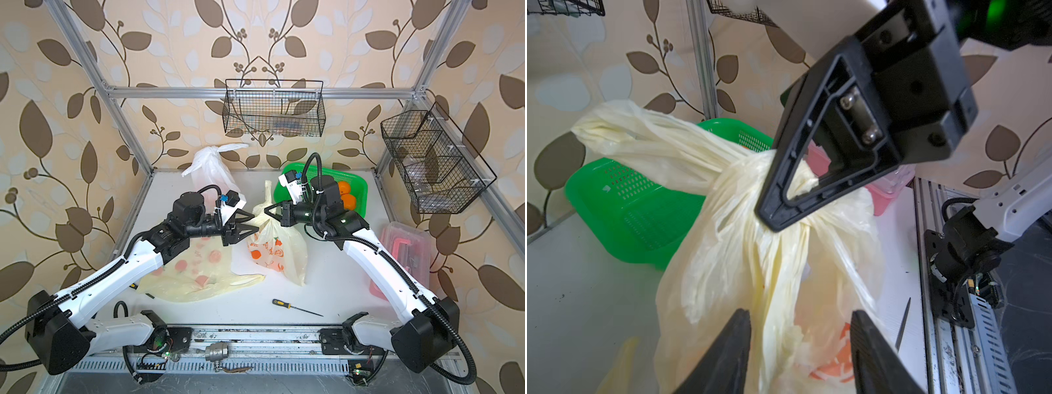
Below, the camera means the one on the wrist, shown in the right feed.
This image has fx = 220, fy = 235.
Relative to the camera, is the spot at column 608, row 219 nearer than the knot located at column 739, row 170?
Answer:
No
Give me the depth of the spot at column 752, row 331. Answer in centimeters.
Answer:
9.9
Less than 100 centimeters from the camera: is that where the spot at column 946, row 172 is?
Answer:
Yes
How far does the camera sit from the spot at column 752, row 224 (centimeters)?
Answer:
10.5
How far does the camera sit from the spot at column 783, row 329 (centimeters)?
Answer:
10.4
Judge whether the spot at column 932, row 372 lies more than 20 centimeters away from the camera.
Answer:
Yes
